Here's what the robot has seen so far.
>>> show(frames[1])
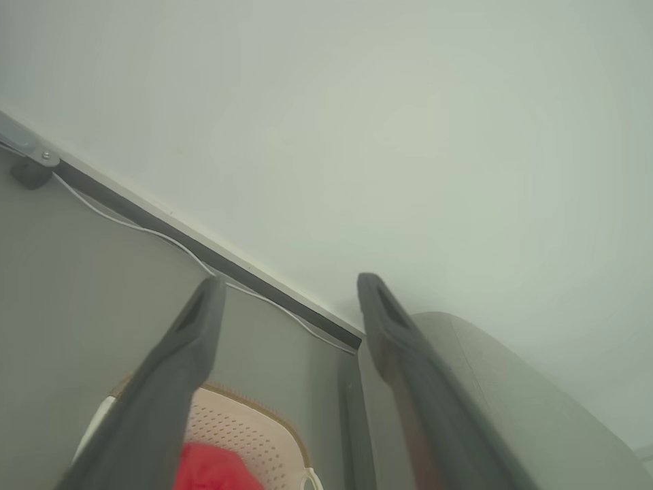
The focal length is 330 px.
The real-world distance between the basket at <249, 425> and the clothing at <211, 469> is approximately 7.6 cm.
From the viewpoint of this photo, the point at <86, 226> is 61.9 cm away.
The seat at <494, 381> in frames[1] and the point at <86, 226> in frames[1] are 82.4 cm apart.
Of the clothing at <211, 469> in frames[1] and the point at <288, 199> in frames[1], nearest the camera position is the clothing at <211, 469> in frames[1].
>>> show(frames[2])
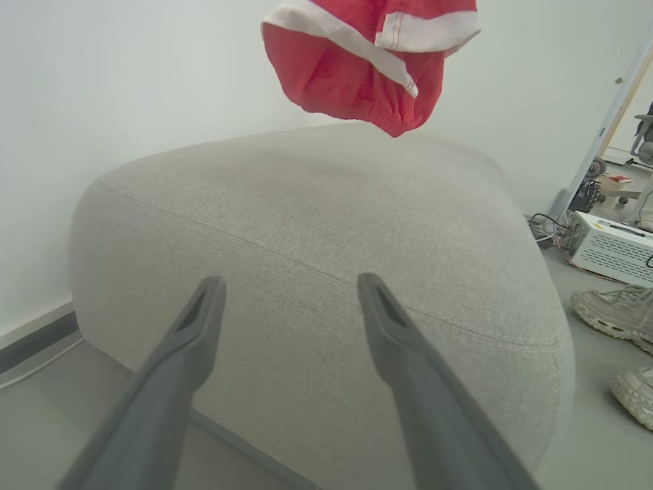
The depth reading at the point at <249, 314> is 29.3 cm.
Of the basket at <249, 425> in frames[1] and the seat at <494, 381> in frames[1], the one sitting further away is the seat.
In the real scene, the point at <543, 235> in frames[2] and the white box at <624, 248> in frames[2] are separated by 25.3 cm, point to point.
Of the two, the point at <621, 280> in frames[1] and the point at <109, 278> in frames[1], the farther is the point at <621, 280> in frames[1].
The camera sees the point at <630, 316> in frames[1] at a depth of 92.6 cm.
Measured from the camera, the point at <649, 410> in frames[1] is 125.9 cm away.
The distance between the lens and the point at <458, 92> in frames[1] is 58.7 cm.
